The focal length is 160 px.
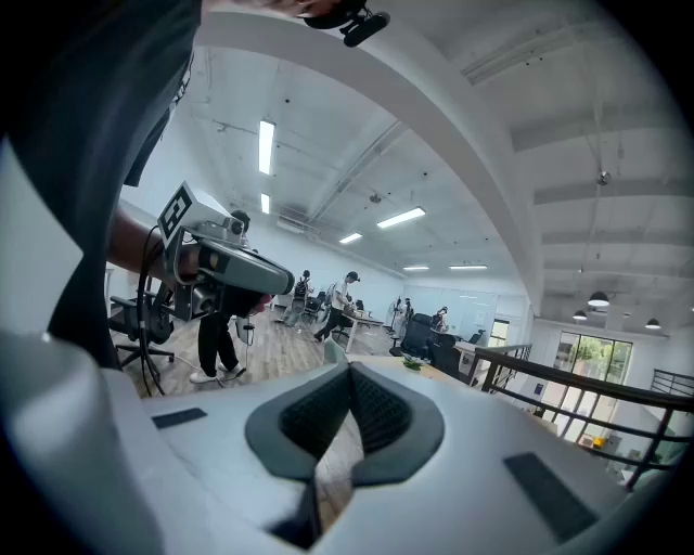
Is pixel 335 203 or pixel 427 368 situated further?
pixel 335 203

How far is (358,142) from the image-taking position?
2.243 meters

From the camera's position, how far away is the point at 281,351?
2448 mm

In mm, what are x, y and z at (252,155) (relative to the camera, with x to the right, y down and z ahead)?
(-2144, -2704, 2747)

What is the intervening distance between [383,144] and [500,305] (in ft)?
18.715

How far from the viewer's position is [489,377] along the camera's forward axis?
2.936 feet

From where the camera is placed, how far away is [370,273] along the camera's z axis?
642.2 centimetres

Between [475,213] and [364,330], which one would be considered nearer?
[475,213]

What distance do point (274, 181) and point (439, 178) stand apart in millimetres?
3894

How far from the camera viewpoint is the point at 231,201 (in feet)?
14.429

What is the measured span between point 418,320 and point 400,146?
3156mm

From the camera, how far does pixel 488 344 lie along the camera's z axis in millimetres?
4145

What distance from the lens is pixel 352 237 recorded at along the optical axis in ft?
15.924

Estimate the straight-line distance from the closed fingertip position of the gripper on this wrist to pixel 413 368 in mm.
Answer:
958

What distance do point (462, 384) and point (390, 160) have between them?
3401 mm

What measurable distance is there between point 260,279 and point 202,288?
0.292ft

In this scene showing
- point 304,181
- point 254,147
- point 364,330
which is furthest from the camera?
point 364,330

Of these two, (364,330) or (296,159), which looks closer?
(296,159)

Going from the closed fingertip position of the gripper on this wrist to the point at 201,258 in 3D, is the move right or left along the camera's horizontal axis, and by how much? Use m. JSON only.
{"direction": "left", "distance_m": 0.157}

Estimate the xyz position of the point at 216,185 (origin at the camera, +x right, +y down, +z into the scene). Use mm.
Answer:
(-3694, -2579, 3395)

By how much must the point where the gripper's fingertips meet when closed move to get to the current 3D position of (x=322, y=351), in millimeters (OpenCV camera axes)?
(-534, 1347, 2888)

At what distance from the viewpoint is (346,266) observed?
20.069 feet

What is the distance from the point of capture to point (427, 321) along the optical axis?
9.478 feet

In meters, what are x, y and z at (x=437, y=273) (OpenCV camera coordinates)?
(3.503, -0.232, 6.152)

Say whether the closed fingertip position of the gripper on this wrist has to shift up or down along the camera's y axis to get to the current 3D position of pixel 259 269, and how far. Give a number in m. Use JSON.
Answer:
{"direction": "up", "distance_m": 0.063}

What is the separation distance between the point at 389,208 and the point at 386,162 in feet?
5.220

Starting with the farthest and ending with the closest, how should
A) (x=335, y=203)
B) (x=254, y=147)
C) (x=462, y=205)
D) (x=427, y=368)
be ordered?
(x=335, y=203) → (x=462, y=205) → (x=254, y=147) → (x=427, y=368)
